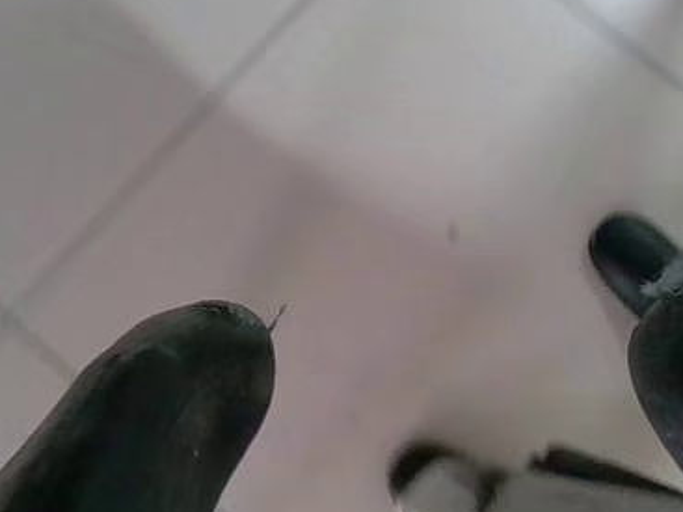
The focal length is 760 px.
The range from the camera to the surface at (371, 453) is 65.6 cm.
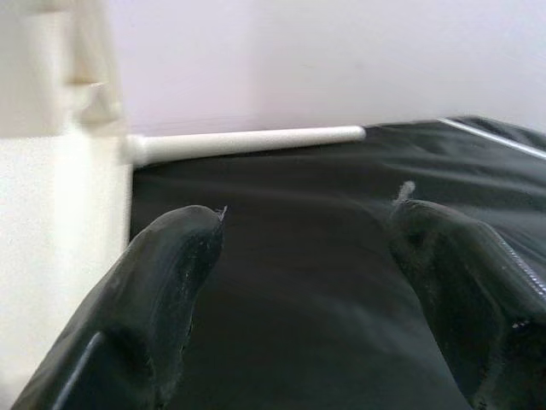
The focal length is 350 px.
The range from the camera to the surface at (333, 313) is 24.8 cm.
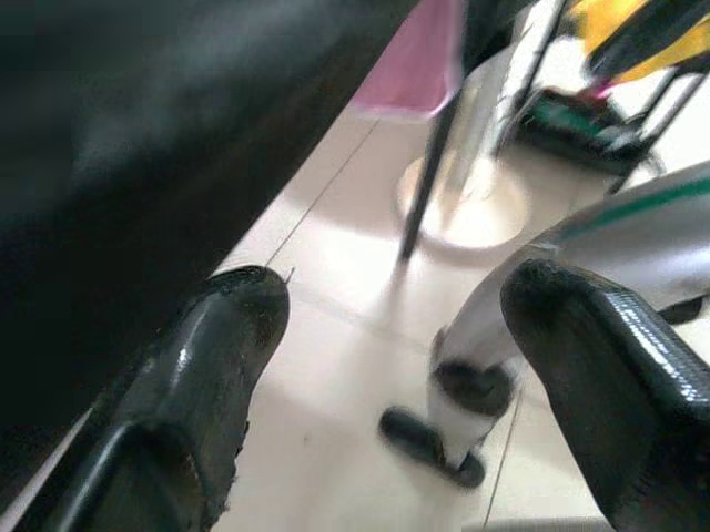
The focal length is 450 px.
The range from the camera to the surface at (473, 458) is 75.5 cm.
